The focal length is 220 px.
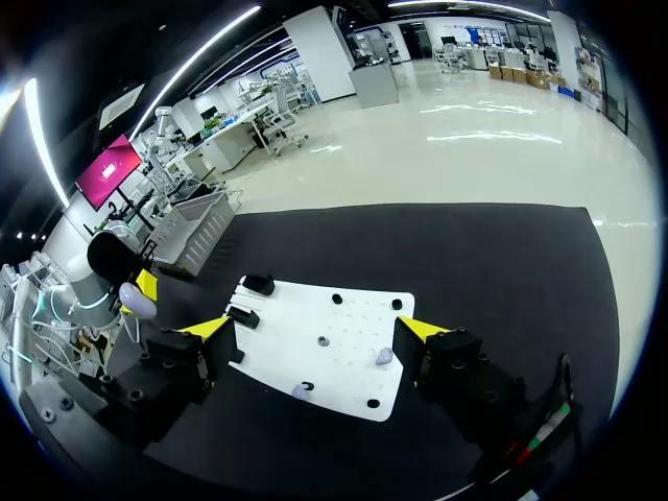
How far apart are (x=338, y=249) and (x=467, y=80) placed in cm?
570.9

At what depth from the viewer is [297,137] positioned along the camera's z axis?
3265 mm

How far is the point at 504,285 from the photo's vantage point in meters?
0.205

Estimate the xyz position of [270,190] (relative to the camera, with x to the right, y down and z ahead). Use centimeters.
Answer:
(-56.5, -59.6, 239.4)

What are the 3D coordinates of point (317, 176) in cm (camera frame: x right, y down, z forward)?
(-3.5, -68.5, 220.5)

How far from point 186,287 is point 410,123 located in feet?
9.459

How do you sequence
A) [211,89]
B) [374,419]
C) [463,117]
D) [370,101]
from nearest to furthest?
[374,419] < [463,117] < [370,101] < [211,89]

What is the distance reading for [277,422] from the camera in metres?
0.203

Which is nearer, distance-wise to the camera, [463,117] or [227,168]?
[463,117]

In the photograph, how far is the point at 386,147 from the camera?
2.112 meters

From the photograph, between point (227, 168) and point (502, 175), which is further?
point (227, 168)

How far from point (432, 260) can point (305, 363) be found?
21.6 cm

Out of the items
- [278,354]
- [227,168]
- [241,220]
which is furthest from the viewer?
[227,168]

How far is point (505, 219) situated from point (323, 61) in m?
5.271

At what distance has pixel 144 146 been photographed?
1999mm

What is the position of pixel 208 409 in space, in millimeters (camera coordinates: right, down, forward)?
(-174, 257, 234)

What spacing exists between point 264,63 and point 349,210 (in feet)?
22.029

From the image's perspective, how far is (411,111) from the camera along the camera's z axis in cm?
263.1

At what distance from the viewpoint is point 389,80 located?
2.791 m

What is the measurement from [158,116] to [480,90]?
5257mm

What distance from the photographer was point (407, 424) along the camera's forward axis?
0.157m

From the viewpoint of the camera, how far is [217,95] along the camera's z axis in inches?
191.84

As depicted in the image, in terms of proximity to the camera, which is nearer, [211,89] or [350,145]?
[350,145]
